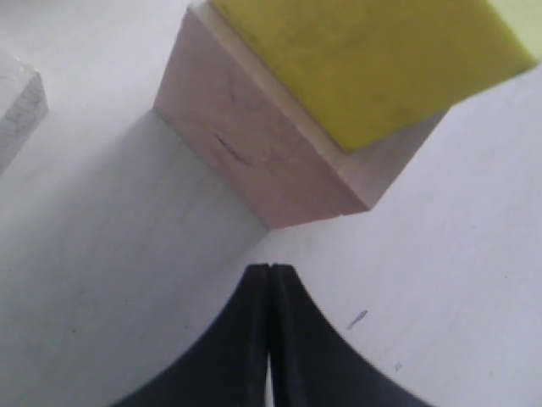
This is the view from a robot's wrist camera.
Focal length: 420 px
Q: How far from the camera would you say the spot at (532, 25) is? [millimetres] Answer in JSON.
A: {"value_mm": 73}
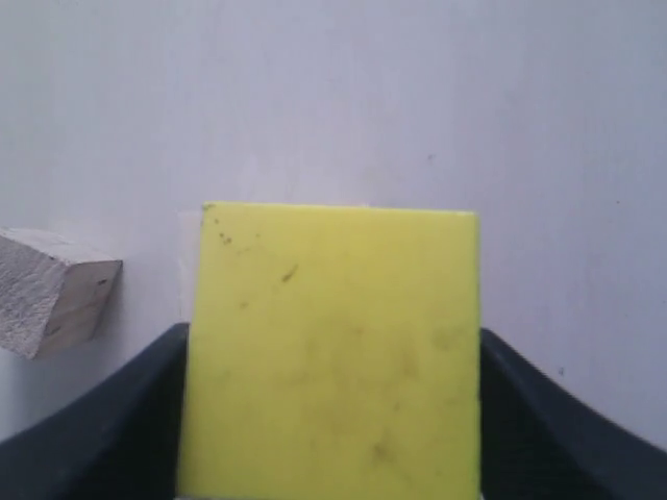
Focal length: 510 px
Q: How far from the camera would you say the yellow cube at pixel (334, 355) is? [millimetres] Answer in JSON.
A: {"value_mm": 104}
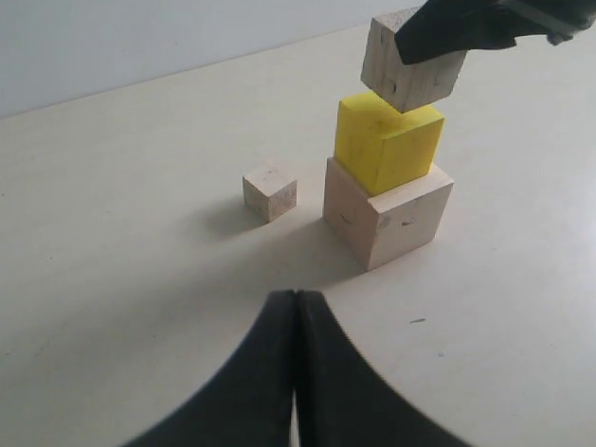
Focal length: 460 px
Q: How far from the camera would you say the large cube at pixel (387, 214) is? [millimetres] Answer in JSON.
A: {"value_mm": 380}
